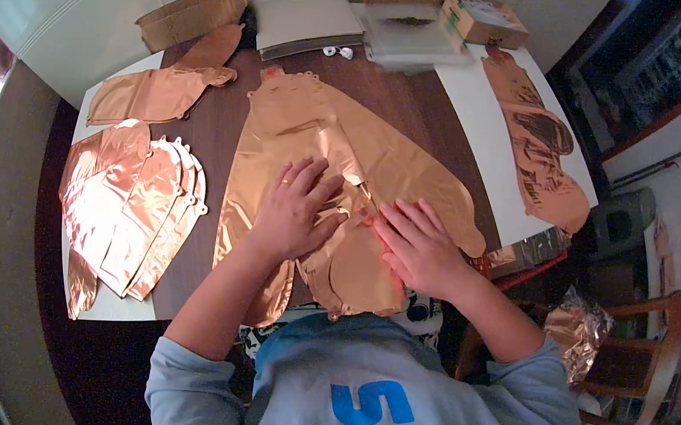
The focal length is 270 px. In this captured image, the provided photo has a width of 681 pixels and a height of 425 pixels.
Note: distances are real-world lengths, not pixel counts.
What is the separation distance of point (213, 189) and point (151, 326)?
0.250 meters

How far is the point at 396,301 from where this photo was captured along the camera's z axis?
340 mm

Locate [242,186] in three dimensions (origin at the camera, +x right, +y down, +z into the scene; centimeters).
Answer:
(-14.5, -3.8, 37.8)

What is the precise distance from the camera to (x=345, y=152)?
1.290ft

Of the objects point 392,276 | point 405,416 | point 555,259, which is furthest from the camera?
point 555,259

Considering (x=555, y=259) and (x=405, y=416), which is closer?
(x=405, y=416)

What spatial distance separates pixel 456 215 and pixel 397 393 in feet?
0.873

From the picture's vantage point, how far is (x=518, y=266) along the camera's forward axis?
69.6 centimetres

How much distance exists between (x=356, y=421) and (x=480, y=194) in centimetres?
36.8

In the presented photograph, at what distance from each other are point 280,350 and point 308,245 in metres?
0.224

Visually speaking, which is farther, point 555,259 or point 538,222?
point 555,259

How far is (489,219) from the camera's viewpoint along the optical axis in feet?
1.265

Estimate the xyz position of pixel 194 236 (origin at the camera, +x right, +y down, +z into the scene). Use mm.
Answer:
(-217, 37, 358)

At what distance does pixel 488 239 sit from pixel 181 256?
0.473 metres

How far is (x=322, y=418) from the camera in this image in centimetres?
20.2

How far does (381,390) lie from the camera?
235mm

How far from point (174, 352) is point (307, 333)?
0.281 m

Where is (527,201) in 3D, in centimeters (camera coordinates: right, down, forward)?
(33.3, -1.6, 39.5)

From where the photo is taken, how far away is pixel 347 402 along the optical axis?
222 millimetres

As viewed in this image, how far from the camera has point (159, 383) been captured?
7.87 inches

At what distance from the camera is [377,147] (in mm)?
400

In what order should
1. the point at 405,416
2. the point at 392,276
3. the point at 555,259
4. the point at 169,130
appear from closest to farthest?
the point at 405,416 < the point at 392,276 < the point at 169,130 < the point at 555,259
